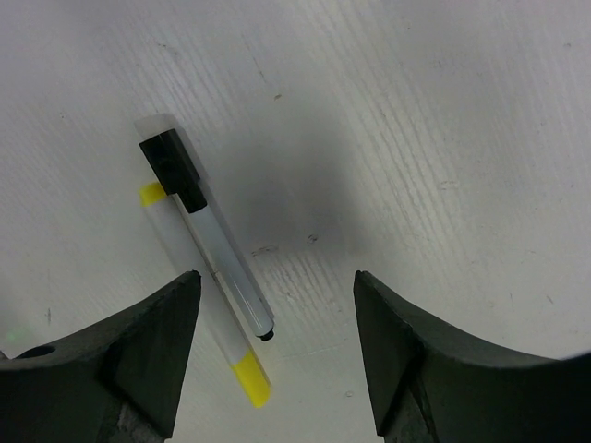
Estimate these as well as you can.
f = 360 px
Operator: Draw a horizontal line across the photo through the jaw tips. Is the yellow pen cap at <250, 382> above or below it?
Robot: below
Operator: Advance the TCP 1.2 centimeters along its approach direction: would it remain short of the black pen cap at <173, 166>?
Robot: yes
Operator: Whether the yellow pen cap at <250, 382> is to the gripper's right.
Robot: no
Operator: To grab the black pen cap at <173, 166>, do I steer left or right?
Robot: left
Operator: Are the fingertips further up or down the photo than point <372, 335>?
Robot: up
